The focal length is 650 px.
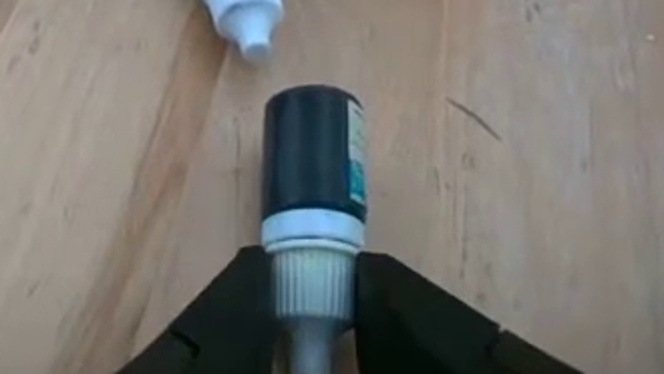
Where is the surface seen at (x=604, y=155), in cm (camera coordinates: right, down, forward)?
(5.7, -0.7, 14.7)

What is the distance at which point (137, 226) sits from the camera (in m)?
0.118

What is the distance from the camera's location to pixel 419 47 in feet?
0.499

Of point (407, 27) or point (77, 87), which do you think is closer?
point (77, 87)

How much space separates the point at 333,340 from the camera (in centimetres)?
10.5

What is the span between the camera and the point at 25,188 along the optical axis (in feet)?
0.381

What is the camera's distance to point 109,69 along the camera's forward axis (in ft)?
0.435

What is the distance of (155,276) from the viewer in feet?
0.373

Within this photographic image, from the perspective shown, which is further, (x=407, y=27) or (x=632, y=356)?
(x=407, y=27)

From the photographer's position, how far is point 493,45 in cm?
15.7

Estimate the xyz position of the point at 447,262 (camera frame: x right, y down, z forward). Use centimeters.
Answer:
(2.1, 1.4, 12.6)

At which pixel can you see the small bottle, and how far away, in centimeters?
(312,169), 11.3 centimeters

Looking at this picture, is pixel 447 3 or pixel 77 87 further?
pixel 447 3

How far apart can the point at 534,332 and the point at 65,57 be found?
0.107 metres

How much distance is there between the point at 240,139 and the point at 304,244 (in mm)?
32

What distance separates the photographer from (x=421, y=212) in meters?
0.131

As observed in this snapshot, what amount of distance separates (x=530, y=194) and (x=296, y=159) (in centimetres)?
5.2

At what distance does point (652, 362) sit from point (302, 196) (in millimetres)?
70
